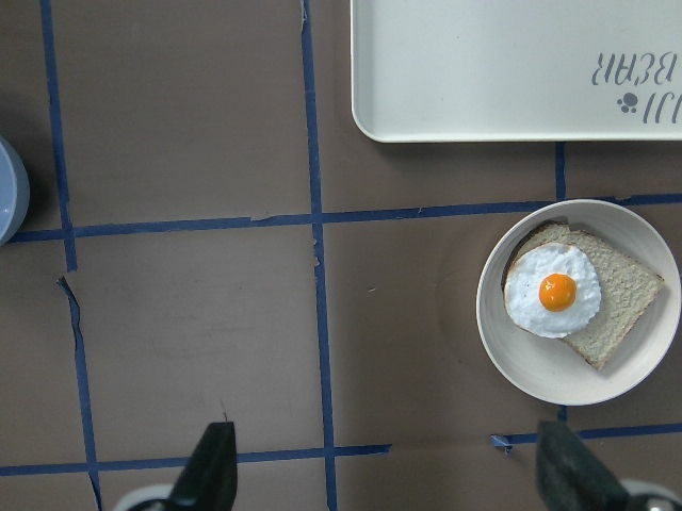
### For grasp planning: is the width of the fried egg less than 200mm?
yes

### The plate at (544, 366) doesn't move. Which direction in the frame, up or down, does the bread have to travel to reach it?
down

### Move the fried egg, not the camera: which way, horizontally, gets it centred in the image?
left

